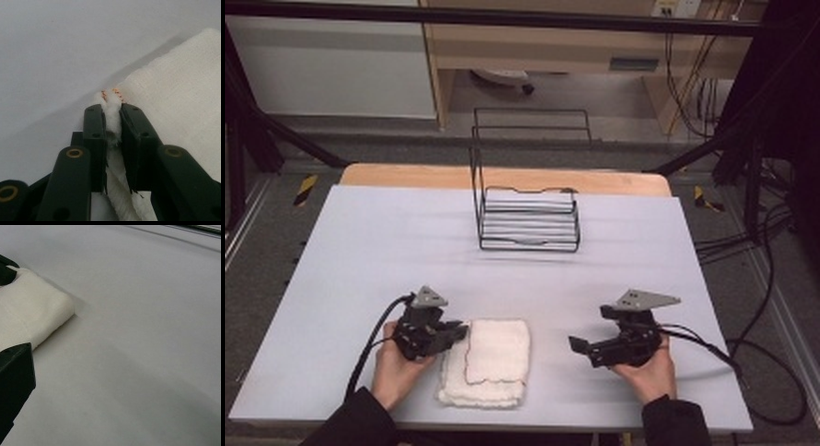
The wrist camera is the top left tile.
Q1. Which is the more faraway one, the towel located at (x=213, y=106) or pixel (x=106, y=43)? Answer in a sentence.
A1. Of the towel located at (x=213, y=106) and pixel (x=106, y=43), the camera is farther from pixel (x=106, y=43).

Q2. Please estimate how far pixel (x=133, y=131) lies from the towel located at (x=213, y=106). Use inches. Answer in a sentence.
A2. In the real scene, pixel (x=133, y=131) and the towel located at (x=213, y=106) are separated by 2.1 in, point to point.

Q3. Camera-to-pixel (x=99, y=74) range in inches? Answer in a sentence.
A3. The estimated depth of pixel (x=99, y=74) from the camera is 5.1 in.

Q4. How far is it from pixel (x=76, y=98) over to pixel (x=99, y=74) in inches? Answer in a sentence.
A4. The actual distance between pixel (x=76, y=98) and pixel (x=99, y=74) is close to 0.9 in.

Q5. From this vantage point, how far off is pixel (x=180, y=149) in inches? Tell me briefly.
A5. Pixel (x=180, y=149) lies at roughly 2.7 in from the camera.

Q6. Pixel (x=73, y=98) is how far from the camera in inches? Tell me briefly.
A6. Pixel (x=73, y=98) has a depth from the camera of 4.6 in.

Q7. Please verify whether the lens is less than 5 in from pixel (x=133, y=131).
A7. yes

Q8. What depth does the camera see pixel (x=42, y=164) at in inches? Answer in a sentence.
A8. Relative to the camera, pixel (x=42, y=164) sits at a depth of 3.8 in.

